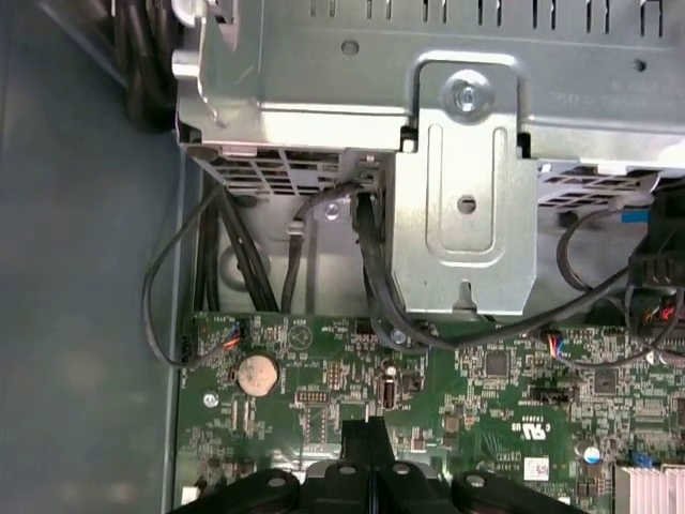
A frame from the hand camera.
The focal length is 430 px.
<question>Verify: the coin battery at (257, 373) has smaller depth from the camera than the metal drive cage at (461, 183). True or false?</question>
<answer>false</answer>
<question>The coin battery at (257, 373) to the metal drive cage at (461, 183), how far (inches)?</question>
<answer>5.3 in</answer>
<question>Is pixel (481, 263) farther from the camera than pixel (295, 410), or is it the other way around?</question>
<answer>pixel (295, 410)</answer>
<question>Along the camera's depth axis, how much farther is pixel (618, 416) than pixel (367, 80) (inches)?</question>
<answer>3.1 in</answer>
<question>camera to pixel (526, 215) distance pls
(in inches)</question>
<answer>5.5 in</answer>
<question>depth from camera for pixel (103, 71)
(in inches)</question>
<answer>5.5 in</answer>
